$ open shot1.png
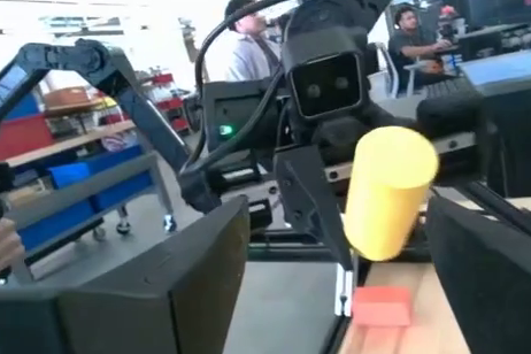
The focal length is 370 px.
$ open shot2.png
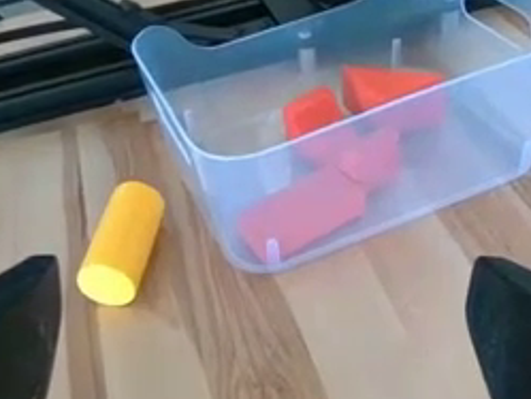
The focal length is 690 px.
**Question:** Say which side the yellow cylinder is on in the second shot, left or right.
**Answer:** Left.

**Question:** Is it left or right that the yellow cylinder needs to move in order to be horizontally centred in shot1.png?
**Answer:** Left.

